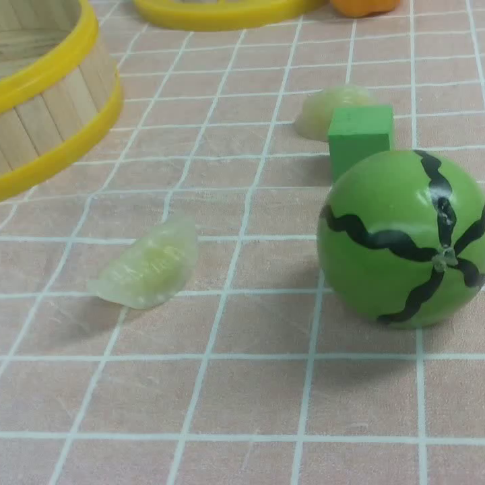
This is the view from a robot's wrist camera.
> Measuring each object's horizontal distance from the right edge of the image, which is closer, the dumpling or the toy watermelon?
The toy watermelon
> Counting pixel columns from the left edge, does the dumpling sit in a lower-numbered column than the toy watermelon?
Yes
